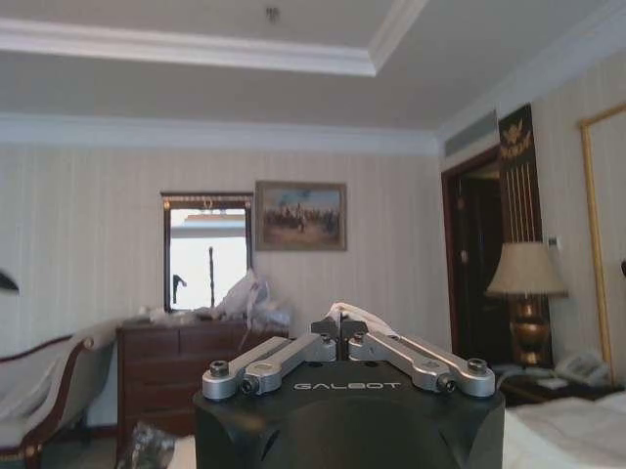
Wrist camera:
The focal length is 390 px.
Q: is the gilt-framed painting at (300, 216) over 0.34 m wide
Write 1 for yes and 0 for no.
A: 1
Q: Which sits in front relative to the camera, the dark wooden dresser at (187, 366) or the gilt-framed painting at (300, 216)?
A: dark wooden dresser
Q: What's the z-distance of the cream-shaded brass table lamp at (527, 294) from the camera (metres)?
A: 2.161
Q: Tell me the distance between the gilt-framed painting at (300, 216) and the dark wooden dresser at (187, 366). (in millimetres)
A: 1501
